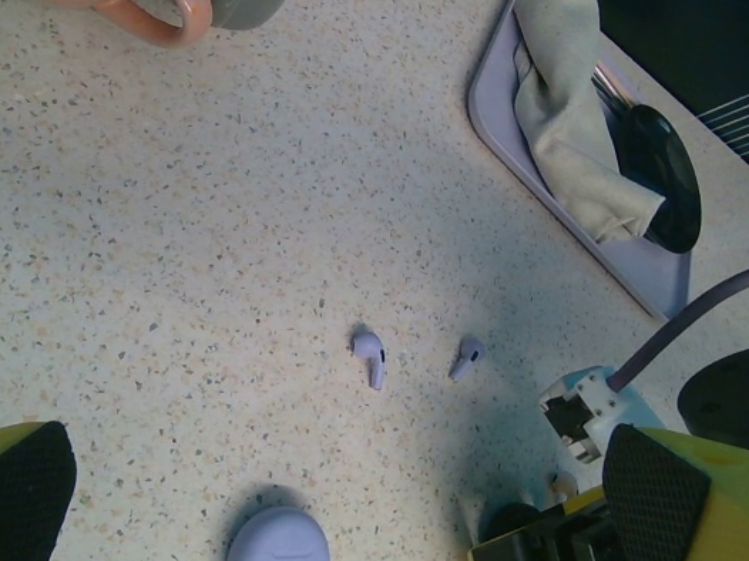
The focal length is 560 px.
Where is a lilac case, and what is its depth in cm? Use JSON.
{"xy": [278, 553], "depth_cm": 24.5}
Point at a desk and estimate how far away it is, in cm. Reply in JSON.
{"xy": [131, 279], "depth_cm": 25.8}
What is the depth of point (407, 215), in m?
0.366
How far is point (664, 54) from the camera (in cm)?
61.3
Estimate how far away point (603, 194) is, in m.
0.436
